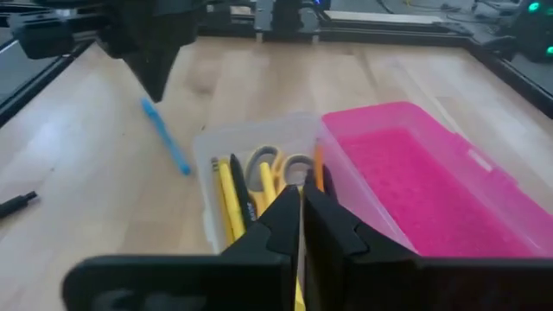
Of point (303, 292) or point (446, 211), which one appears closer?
point (303, 292)

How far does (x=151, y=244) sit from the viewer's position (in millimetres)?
229

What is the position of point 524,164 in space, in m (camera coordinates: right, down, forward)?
(0.288, 0.012, 0.324)

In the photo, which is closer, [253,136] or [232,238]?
[232,238]

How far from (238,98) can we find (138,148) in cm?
14.8

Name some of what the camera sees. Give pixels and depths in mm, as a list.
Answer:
- blue pen (166,139): 317 mm
- yellow-handled scissors (278,167): 283 mm

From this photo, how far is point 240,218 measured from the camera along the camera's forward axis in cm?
23.5

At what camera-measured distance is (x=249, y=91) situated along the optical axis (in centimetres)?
40.6

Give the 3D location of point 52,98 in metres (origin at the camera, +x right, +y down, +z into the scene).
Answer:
(-0.295, -0.073, 0.368)

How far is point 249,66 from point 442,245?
1.198 feet

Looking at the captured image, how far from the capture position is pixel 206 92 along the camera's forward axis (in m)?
0.399

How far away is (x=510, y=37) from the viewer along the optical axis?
1.697 ft

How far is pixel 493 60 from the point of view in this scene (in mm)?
498

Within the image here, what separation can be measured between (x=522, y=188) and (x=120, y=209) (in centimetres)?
40.4

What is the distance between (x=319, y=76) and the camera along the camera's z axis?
45.0cm

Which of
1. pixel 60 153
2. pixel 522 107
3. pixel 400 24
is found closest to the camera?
pixel 60 153

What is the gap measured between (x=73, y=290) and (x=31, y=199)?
295 millimetres

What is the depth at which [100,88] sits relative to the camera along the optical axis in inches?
15.50
